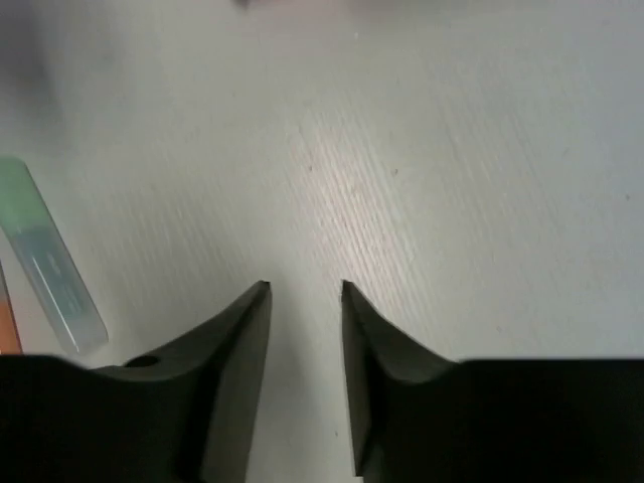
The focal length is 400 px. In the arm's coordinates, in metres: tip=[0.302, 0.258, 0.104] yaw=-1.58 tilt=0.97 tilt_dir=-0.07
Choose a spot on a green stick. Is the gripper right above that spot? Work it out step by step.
Green stick: at (50, 264)
Spot straight below the gripper: (297, 287)
Offset right in the image ≈ -0.138 m
Offset up in the image ≈ 0.012 m
Image right, in the arm's axes = (cos(yaw), sin(yaw)) = (cos(-1.58), sin(-1.58)) = (-0.009, -1.000)
Image up, in the arm's axes = (-sin(yaw), cos(yaw)) = (1.000, -0.009)
Move = offset right × image right + offset up × image up = -0.138 × (-0.009, -1.000) + 0.012 × (1.000, -0.009) = (0.013, 0.138) m
New position = tip + move = (0.302, 0.258) + (0.013, 0.138) = (0.315, 0.396) m
Length of the move = √(0.013² + 0.138²) = 0.139 m
Lined up (within 0.02 m)? 0.139 ≥ 0.02, so no
